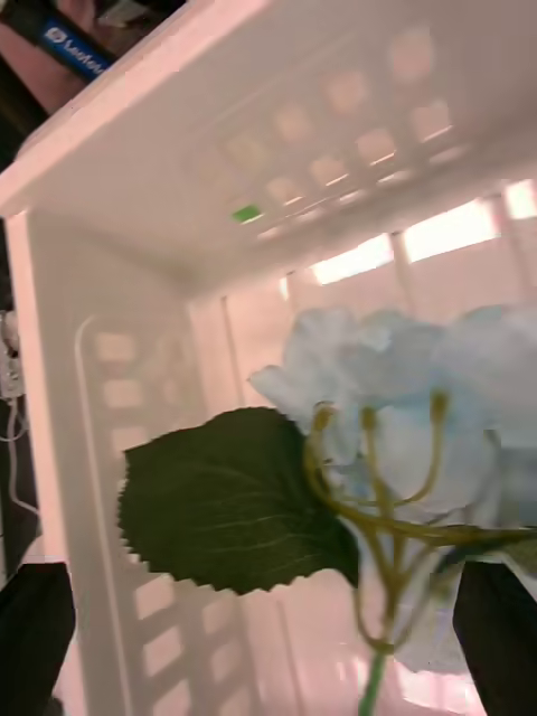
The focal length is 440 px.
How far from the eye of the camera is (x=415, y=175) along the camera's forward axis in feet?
0.708

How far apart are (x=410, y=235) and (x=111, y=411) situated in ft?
0.574

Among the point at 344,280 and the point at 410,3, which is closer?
the point at 410,3

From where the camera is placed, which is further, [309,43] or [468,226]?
[468,226]

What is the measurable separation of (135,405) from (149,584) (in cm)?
8.9

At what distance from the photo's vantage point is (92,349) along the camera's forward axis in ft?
0.725

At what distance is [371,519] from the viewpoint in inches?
8.38

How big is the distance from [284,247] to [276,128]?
7.9 centimetres

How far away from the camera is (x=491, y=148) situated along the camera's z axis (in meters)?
0.199

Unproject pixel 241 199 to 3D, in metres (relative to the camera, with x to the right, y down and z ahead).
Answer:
(-0.013, -0.082, 0.226)

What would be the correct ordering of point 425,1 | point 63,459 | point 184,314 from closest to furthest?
1. point 425,1
2. point 63,459
3. point 184,314

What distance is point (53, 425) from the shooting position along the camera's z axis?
0.640ft

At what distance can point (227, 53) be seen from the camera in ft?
0.490

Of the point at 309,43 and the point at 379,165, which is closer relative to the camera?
the point at 309,43

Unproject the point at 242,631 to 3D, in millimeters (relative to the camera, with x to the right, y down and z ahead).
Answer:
(-14, 159, 252)

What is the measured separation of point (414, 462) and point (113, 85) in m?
0.207

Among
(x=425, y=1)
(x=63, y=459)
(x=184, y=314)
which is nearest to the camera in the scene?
(x=425, y=1)

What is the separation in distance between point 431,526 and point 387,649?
6.9cm

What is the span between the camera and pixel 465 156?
205mm

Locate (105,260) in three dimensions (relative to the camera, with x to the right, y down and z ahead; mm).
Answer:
(-87, -53, 238)

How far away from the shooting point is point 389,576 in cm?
21.6

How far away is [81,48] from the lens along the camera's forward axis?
421mm
